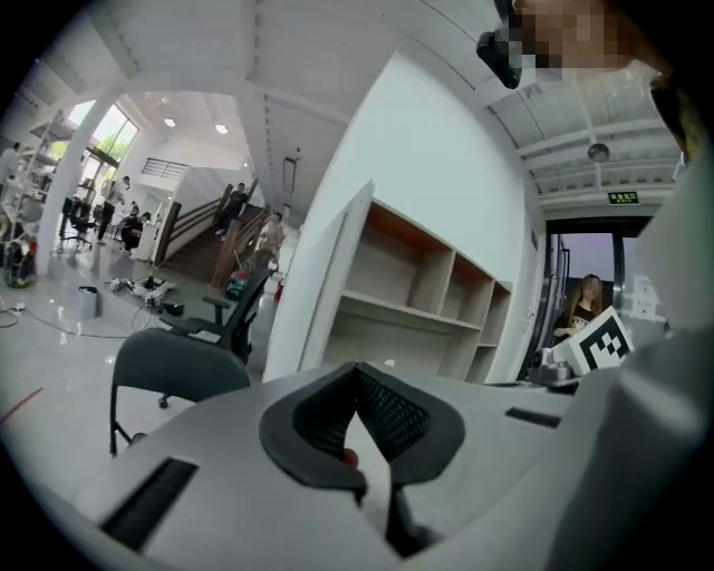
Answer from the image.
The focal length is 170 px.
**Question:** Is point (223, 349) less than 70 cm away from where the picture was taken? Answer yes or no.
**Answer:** Yes.

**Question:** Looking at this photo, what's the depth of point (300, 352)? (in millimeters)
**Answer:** 441 mm.

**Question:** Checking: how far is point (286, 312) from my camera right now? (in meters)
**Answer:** 0.424 m.

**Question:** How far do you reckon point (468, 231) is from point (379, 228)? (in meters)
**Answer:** 0.489 m.

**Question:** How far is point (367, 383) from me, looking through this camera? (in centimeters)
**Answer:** 9.2 cm.

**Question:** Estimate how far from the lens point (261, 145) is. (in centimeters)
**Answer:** 205.7 cm.

